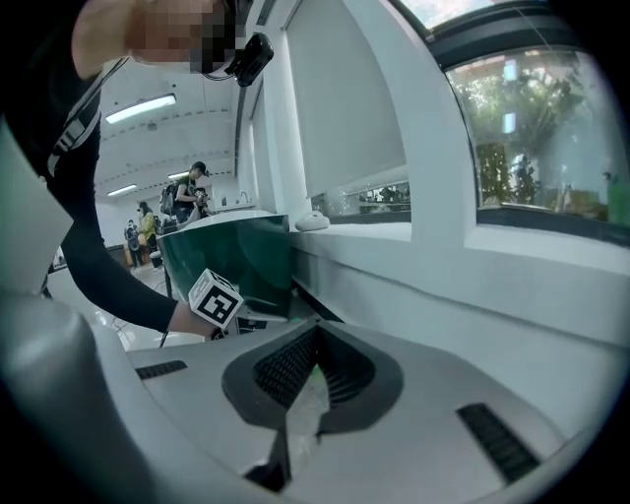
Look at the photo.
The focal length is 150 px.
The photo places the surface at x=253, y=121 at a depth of 193.6 centimetres.
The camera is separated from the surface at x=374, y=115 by 39.8 centimetres.
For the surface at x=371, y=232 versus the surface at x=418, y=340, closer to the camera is the surface at x=418, y=340.
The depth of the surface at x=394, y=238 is 29.2 centimetres.
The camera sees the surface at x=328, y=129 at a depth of 61.9 centimetres.
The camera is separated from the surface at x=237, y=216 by 130.0 centimetres.
